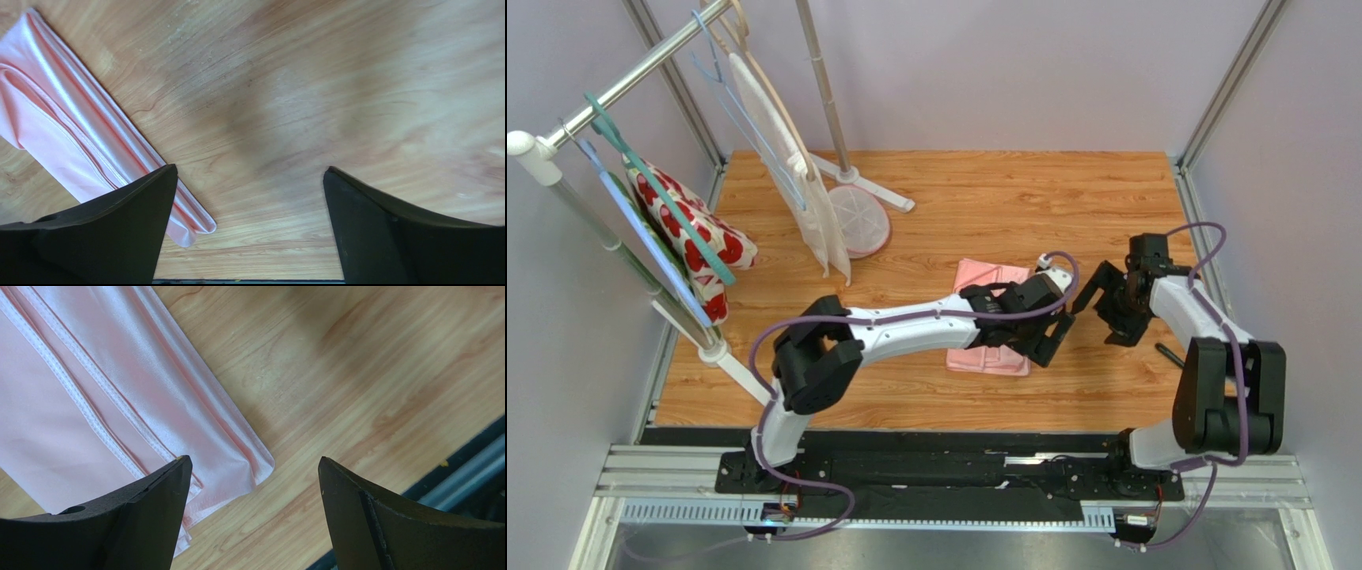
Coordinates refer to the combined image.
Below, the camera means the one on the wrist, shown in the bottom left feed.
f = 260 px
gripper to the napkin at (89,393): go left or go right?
Looks like left.
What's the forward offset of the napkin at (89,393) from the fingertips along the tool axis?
Around 6.1 centimetres to go.
